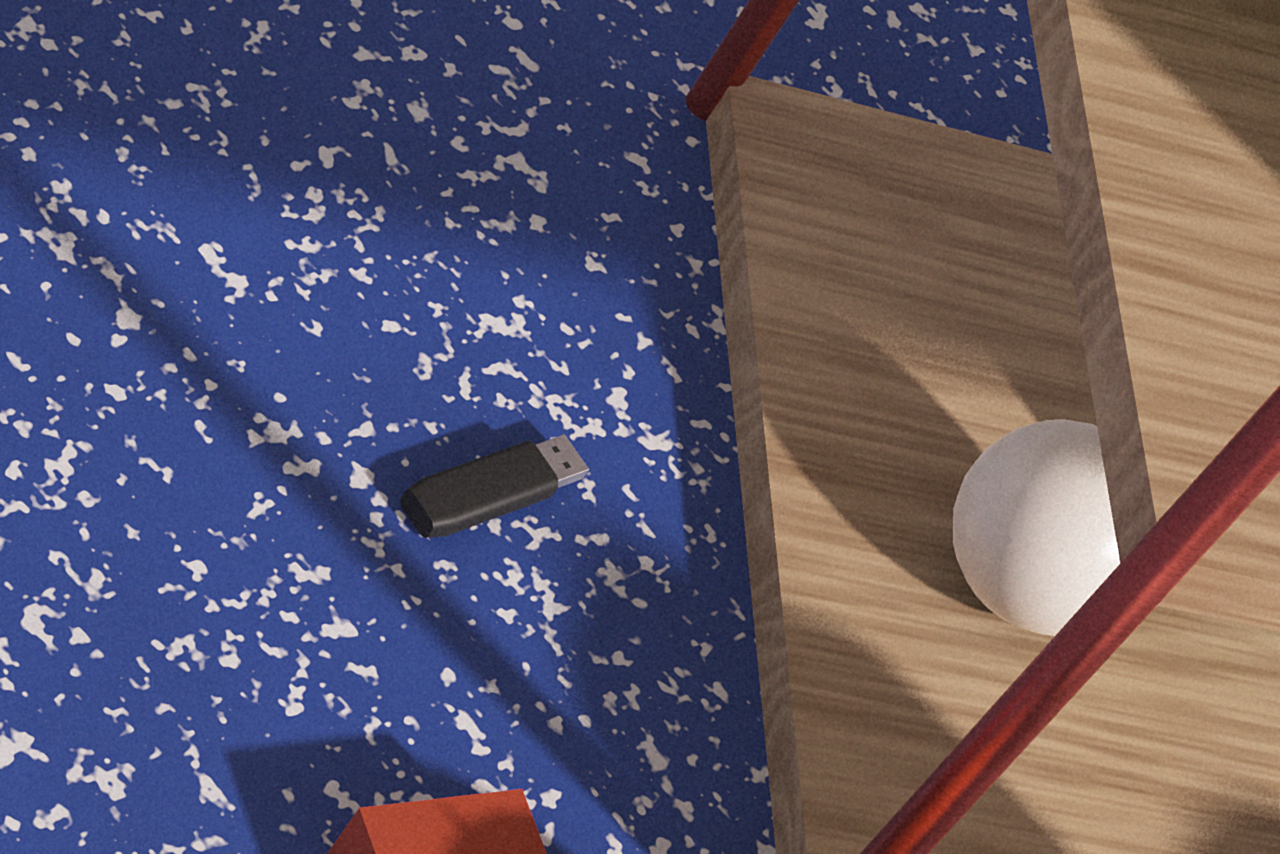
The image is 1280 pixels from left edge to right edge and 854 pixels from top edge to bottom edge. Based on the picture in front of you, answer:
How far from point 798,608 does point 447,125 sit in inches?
6.97

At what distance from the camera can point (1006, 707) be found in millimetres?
889

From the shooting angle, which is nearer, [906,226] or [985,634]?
[985,634]

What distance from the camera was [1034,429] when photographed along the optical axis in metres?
1.038

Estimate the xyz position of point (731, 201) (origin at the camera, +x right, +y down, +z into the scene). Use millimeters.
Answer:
(26, -63, 1118)

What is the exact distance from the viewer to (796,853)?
0.990 metres

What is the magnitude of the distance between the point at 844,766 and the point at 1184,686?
0.384 ft

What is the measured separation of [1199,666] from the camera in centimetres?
107.9

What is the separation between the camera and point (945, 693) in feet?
3.394

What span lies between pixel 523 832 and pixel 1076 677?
0.149 meters

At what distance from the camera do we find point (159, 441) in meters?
0.996

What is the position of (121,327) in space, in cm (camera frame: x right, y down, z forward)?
(-13.2, -2.5, 101.3)

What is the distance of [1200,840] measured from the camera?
1041 mm

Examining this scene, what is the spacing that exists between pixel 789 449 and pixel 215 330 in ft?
0.514

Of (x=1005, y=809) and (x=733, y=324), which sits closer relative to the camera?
(x=1005, y=809)

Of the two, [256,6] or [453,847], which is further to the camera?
[256,6]

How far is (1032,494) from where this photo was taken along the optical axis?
1.022 m

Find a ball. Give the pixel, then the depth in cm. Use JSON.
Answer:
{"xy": [1036, 524], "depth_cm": 102.0}
